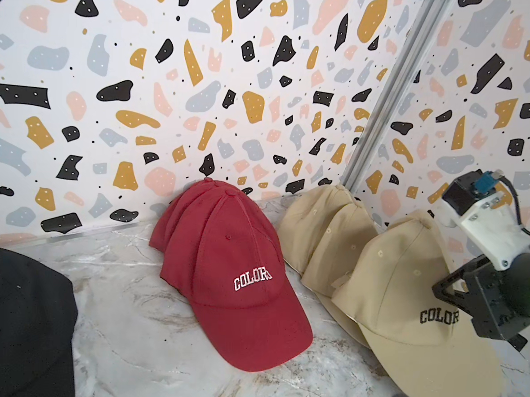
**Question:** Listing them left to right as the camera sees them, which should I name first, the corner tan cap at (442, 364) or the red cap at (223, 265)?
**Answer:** the red cap

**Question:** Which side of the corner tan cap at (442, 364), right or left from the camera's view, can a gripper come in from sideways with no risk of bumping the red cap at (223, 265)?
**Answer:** right

